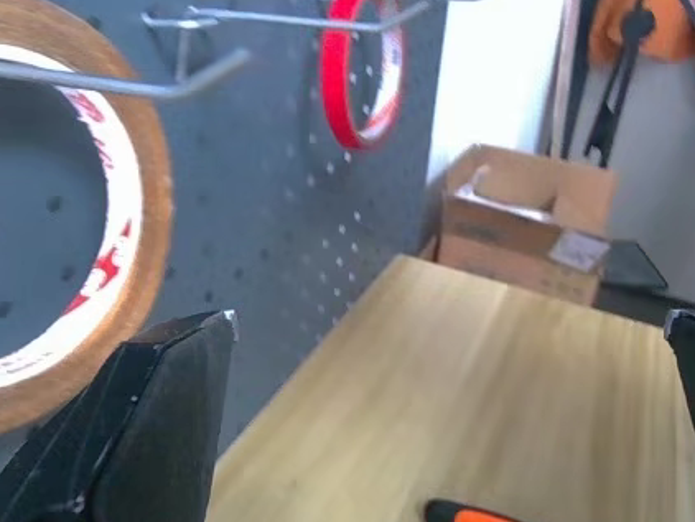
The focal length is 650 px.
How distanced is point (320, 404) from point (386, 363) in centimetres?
6.1

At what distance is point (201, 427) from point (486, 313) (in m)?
0.426

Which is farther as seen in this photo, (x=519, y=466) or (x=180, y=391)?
(x=519, y=466)

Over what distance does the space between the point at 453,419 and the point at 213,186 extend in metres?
0.207

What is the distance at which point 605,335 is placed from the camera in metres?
0.490

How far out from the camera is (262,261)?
1.093ft

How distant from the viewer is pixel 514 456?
0.363 metres

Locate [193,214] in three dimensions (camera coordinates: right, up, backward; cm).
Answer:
(-6.1, 1.8, -26.4)

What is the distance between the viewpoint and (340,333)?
0.450m

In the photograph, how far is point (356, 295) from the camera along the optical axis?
48.3 cm

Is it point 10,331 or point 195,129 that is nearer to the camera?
point 10,331

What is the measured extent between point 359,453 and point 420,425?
0.044 metres

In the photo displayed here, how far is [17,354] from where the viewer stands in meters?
0.189

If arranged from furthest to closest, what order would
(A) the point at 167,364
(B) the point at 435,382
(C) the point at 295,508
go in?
(B) the point at 435,382 → (C) the point at 295,508 → (A) the point at 167,364

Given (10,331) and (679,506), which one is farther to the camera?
(679,506)

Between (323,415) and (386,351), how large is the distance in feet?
0.255

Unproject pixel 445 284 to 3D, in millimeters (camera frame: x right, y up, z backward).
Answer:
(80, -19, -524)

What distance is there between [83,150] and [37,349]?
0.059 metres

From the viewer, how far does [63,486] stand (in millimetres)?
62

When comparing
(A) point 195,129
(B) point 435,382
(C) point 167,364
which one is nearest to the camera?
(C) point 167,364

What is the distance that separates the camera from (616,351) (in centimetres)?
47.2

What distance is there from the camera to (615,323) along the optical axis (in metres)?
0.508

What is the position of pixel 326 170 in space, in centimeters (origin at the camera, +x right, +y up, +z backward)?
(-1.1, 5.2, -38.0)
